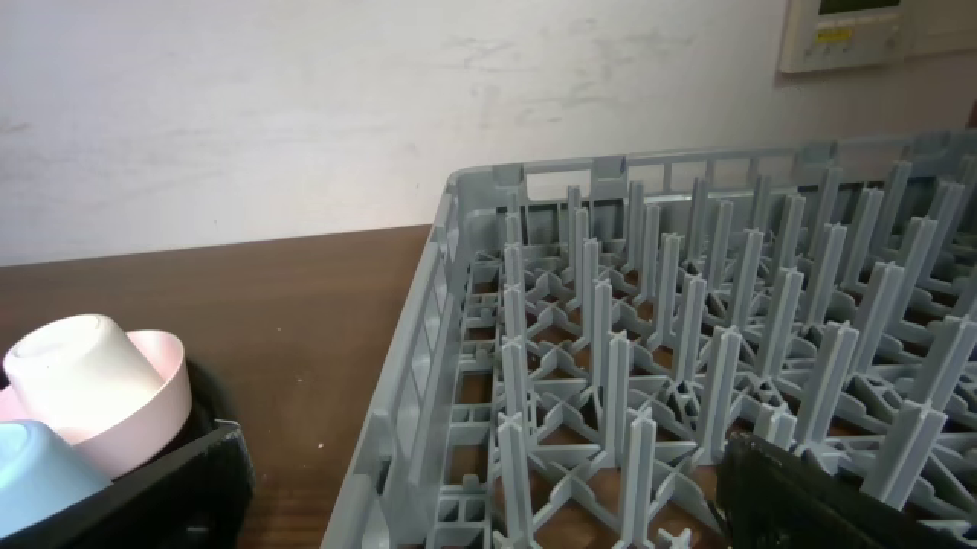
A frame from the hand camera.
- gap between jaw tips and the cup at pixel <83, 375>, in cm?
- ~31.7 centimeters
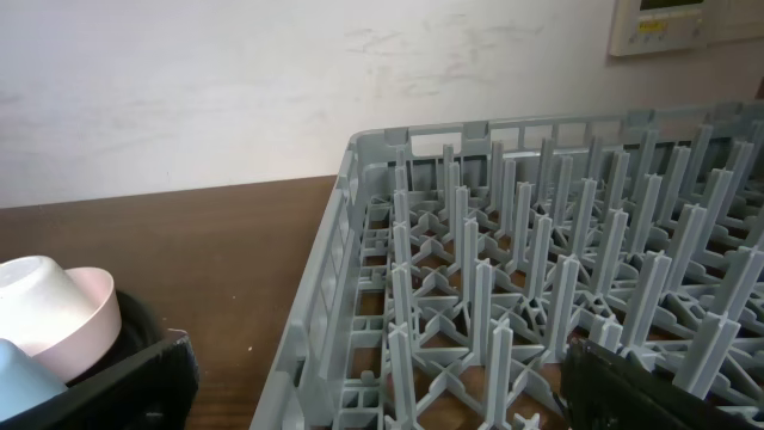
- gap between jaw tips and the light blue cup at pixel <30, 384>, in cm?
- ~25.9 centimeters
